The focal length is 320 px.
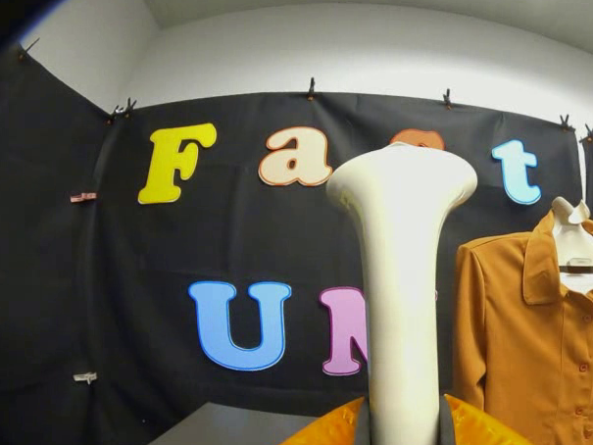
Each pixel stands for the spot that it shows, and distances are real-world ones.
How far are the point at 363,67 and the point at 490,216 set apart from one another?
0.83 metres

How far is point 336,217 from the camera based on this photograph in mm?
973

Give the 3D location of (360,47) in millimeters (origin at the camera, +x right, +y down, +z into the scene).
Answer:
(191, -861, 1169)

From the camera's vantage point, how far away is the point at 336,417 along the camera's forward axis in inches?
4.13

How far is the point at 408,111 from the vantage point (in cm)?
104.4

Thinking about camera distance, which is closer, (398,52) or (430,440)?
(430,440)

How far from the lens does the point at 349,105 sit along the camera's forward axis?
1061 mm

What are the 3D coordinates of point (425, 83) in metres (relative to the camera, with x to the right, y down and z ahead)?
(0.453, -0.648, 1.090)

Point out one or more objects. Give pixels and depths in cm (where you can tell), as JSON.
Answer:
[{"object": "grey table", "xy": [216, 442], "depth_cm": 43.2}, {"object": "white hanger", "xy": [578, 246]}, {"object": "cream-white garment steamer", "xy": [401, 284], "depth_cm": 12.4}, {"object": "orange-brown button-up shirt", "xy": [558, 345], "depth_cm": 32.5}]

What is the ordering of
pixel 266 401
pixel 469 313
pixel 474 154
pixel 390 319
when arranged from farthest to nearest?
1. pixel 474 154
2. pixel 266 401
3. pixel 469 313
4. pixel 390 319

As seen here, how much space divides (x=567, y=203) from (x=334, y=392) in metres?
0.87

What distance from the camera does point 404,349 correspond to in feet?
0.37

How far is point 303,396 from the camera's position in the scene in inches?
33.95

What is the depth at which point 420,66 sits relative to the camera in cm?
111.9

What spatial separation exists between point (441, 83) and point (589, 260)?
1029mm

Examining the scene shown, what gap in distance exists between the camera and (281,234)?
971 mm

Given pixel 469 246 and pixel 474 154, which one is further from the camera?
pixel 474 154

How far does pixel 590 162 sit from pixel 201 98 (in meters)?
1.66
